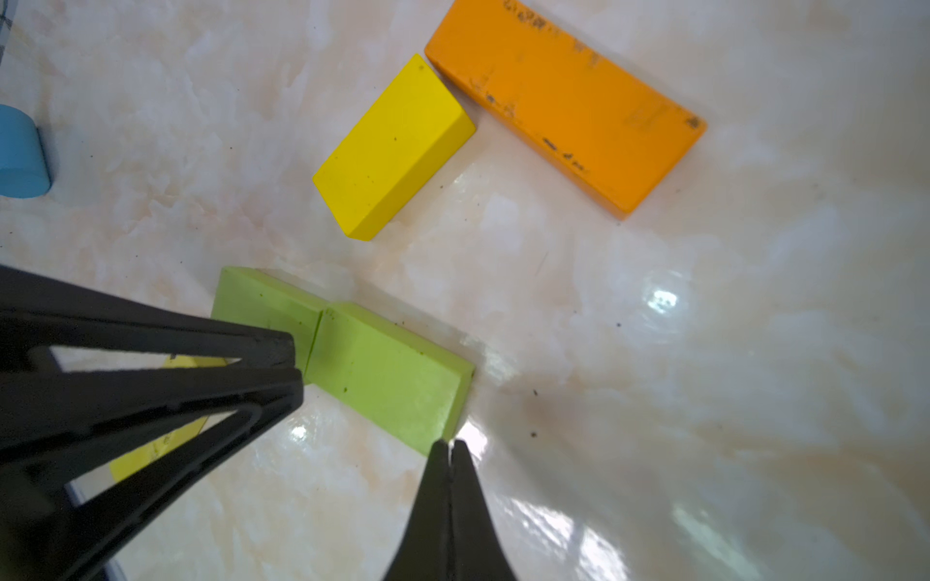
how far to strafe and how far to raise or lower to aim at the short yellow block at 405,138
1.9 centimetres left and 7.9 centimetres up, roughly.
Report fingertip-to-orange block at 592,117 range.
The gap is 10.3 centimetres.
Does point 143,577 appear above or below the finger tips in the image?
Point 143,577 appears below the finger tips in the image.
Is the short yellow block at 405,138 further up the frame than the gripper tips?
Yes.
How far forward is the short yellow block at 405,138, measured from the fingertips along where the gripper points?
Still 6.2 centimetres.
